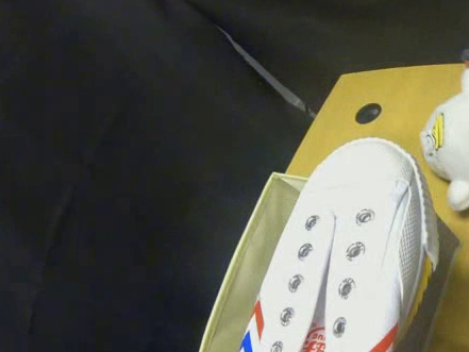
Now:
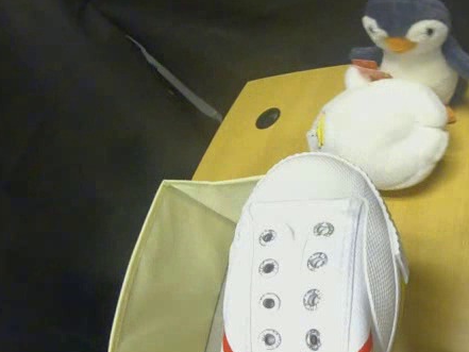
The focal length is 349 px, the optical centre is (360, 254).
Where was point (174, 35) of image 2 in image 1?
[263, 25]
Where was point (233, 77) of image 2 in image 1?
[326, 69]
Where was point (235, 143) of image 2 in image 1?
[333, 136]
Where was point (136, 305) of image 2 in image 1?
[235, 300]
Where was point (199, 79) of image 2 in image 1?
[288, 70]
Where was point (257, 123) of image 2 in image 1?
[357, 118]
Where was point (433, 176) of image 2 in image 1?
out of view
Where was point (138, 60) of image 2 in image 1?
[224, 48]
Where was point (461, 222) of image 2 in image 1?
out of view
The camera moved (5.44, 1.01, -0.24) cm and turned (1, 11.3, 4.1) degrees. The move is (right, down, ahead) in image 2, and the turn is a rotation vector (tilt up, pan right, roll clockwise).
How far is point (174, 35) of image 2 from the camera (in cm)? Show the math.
In image 1: (263, 25)
Lens distortion: too large to triangulate
Depth by eye ≈ 63.6 cm
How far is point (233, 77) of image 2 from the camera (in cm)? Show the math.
In image 1: (326, 69)
Lens distortion: too large to triangulate
Depth by eye ≈ 78.9 cm
